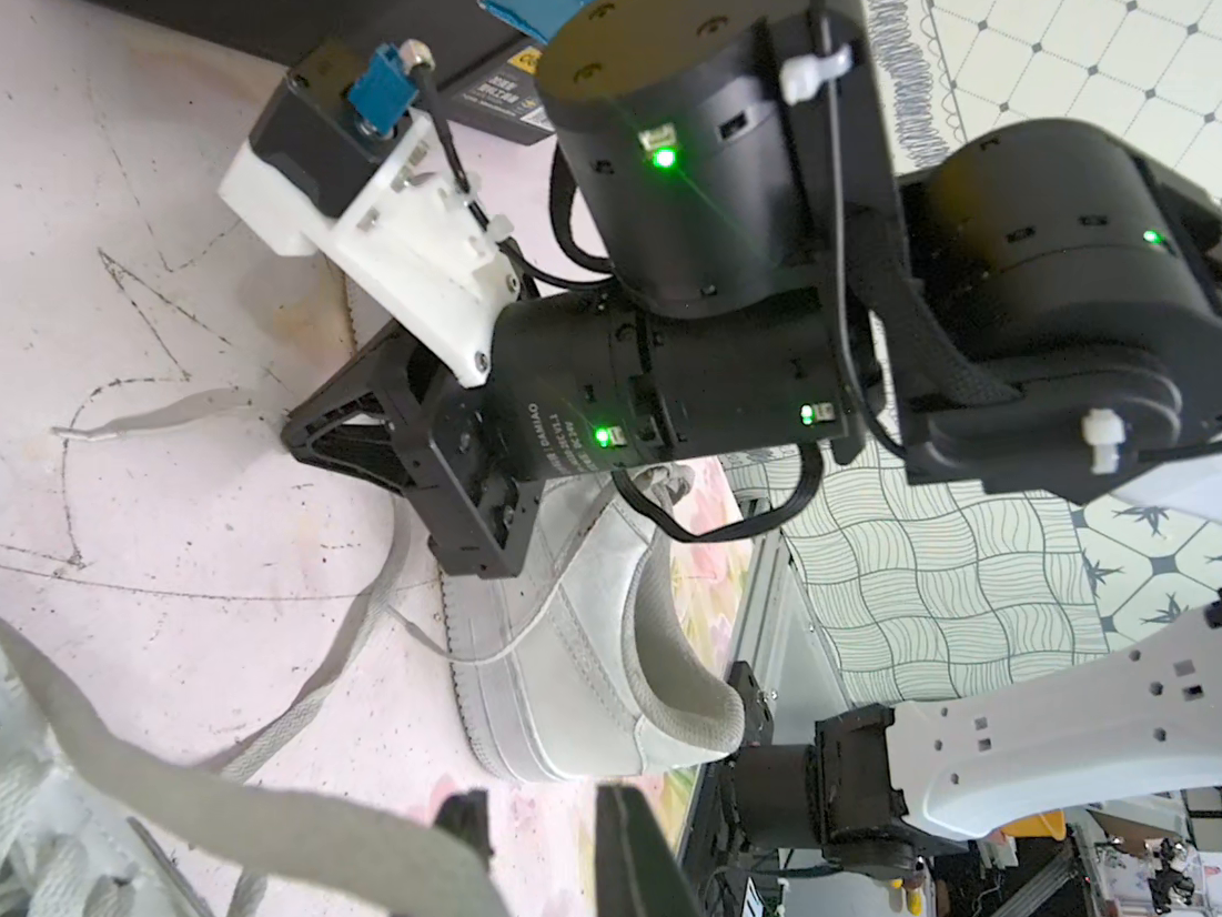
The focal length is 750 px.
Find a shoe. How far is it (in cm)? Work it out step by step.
Pixel: (583, 684)
Edges: (456, 700), (673, 604)
Size in the image = sqrt((673 - 456)^2 + (700 - 604)^2) = 237 px
Actual size: about 10.9 cm
Depth = focal length * actual size / size in the image = 750 * 10.9 / 237 = 34.5 cm
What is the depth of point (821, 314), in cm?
19.2
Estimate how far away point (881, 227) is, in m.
0.17
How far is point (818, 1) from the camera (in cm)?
14.5
